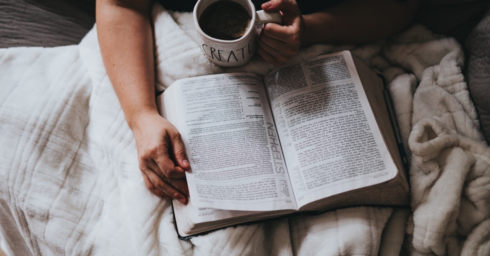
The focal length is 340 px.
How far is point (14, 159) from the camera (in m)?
0.484
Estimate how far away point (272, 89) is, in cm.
51.3
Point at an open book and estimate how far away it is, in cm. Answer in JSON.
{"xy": [284, 143], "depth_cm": 48.2}
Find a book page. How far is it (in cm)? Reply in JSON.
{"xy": [326, 127], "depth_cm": 46.6}
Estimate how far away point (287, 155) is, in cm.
47.5
